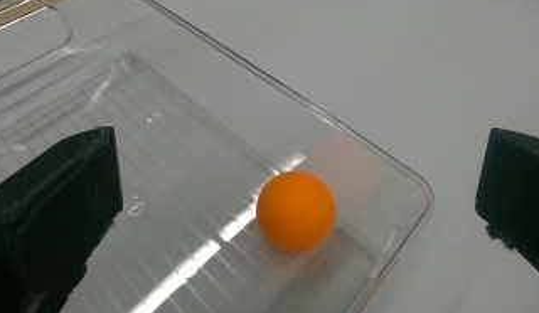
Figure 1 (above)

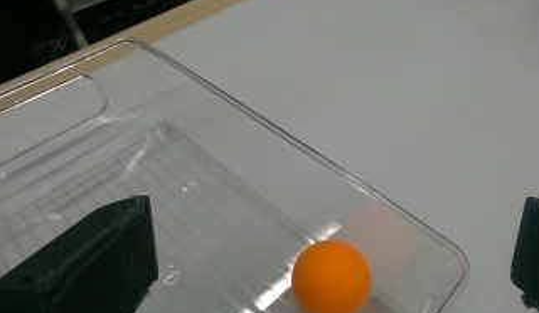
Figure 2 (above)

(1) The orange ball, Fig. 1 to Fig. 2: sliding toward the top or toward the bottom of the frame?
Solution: toward the bottom
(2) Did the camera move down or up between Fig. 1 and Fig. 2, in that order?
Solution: up
